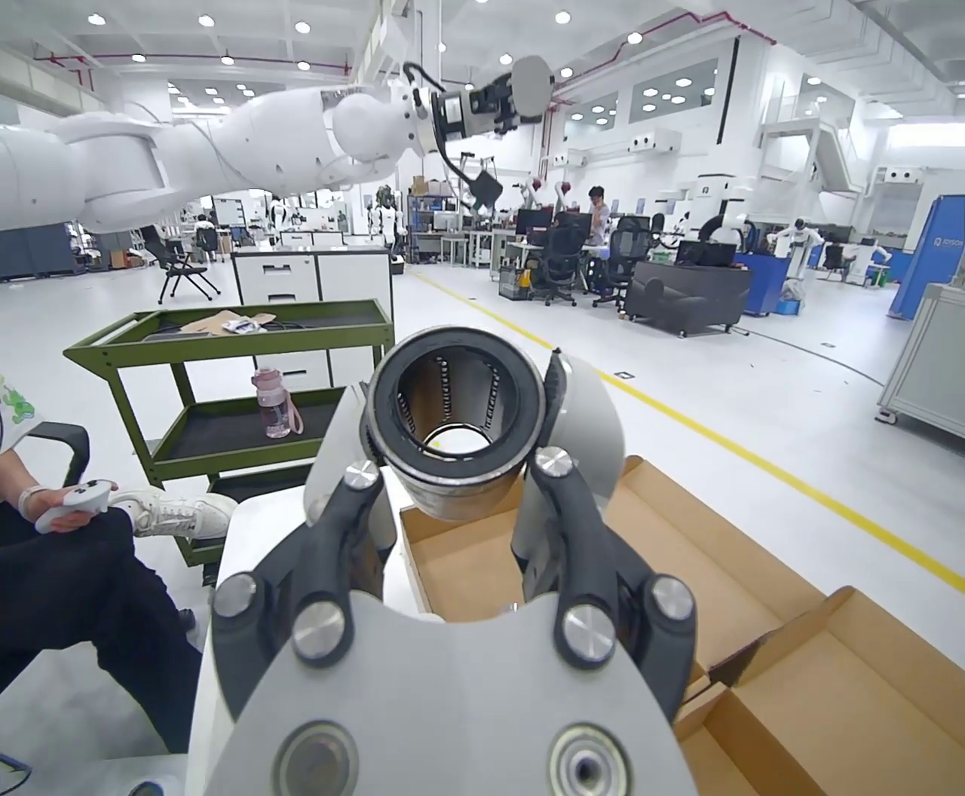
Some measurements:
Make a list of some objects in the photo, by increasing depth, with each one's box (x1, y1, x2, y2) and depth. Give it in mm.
1. cardboard box: [401, 457, 824, 684]; 438 mm
2. white sneaker: [109, 487, 237, 540]; 649 mm
3. green utility cart: [64, 300, 394, 583]; 1039 mm
4. pink water bottle: [251, 368, 302, 439]; 1081 mm
5. white cabinet: [232, 247, 394, 392]; 1646 mm
6. black office chair: [593, 217, 651, 311]; 3988 mm
7. black office chair: [531, 225, 584, 306]; 4338 mm
8. black office chair: [195, 228, 223, 262]; 4701 mm
9. black office chair: [824, 243, 853, 282]; 4723 mm

